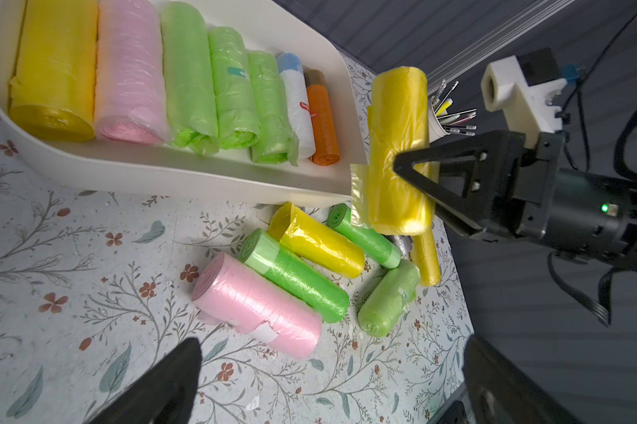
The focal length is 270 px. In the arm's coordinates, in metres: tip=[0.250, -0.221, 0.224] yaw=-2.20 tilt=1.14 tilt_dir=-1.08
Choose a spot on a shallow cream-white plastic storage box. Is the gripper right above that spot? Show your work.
Shallow cream-white plastic storage box: at (90, 165)
Where the gripper would land: (163, 350)
Gap right in the picture ~ -0.089 m
Gap up in the picture ~ 0.102 m
Picture right, in the arm's axes = (cos(yaw), sin(yaw)) = (cos(-2.20), sin(-2.20)) = (-0.589, -0.808)
Picture up, in the arm's axes = (-sin(yaw), cos(yaw)) = (0.808, -0.589)
Move = gap right * picture right + gap up * picture up = -0.089 * (-0.589, -0.808) + 0.102 * (0.808, -0.589) = (0.135, 0.012) m
New position = tip + move = (0.250, -0.221) + (0.135, 0.012) = (0.385, -0.209) m
Distance to move = sqrt(0.135**2 + 0.012**2) = 0.136 m
Lined up (within 0.02 m)? 0.136 >= 0.02, so no
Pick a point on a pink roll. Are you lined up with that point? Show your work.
Pink roll: at (237, 297)
Where the gripper would land: (163, 350)
Gap right in the picture ~ 0.038 m
Gap up in the picture ~ 0.040 m
Picture right, in the arm's axes = (cos(yaw), sin(yaw)) = (cos(-2.20), sin(-2.20)) = (-0.589, -0.808)
Picture up, in the arm's axes = (-sin(yaw), cos(yaw)) = (0.808, -0.589)
Move = gap right * picture right + gap up * picture up = 0.038 * (-0.589, -0.808) + 0.040 * (0.808, -0.589) = (0.010, -0.054) m
New position = tip + move = (0.250, -0.221) + (0.010, -0.054) = (0.260, -0.275) m
Distance to move = sqrt(0.010**2 + (-0.054)**2) = 0.055 m
Lined up (within 0.02 m)? 0.055 >= 0.02, so no
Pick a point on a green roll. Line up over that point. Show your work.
Green roll: at (263, 254)
Where the gripper would land: (163, 350)
Gap right in the picture ~ 0.063 m
Gap up in the picture ~ 0.084 m
Picture right, in the arm's axes = (cos(yaw), sin(yaw)) = (cos(-2.20), sin(-2.20)) = (-0.589, -0.808)
Picture up, in the arm's axes = (-sin(yaw), cos(yaw)) = (0.808, -0.589)
Move = gap right * picture right + gap up * picture up = 0.063 * (-0.589, -0.808) + 0.084 * (0.808, -0.589) = (0.031, -0.100) m
New position = tip + move = (0.250, -0.221) + (0.031, -0.100) = (0.281, -0.321) m
Distance to move = sqrt(0.031**2 + (-0.100)**2) = 0.105 m
Lined up already (within 0.02 m)? 0.105 >= 0.02, so no
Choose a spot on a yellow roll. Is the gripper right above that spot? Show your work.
Yellow roll: at (308, 237)
Where the gripper would land: (163, 350)
Gap right in the picture ~ 0.117 m
Gap up in the picture ~ 0.113 m
Picture right, in the arm's axes = (cos(yaw), sin(yaw)) = (cos(-2.20), sin(-2.20)) = (-0.589, -0.808)
Picture up, in the arm's axes = (-sin(yaw), cos(yaw)) = (0.808, -0.589)
Move = gap right * picture right + gap up * picture up = 0.117 * (-0.589, -0.808) + 0.113 * (0.808, -0.589) = (0.022, -0.161) m
New position = tip + move = (0.250, -0.221) + (0.022, -0.161) = (0.272, -0.382) m
Distance to move = sqrt(0.022**2 + (-0.161)**2) = 0.162 m
Lined up (within 0.02 m)? 0.162 >= 0.02, so no
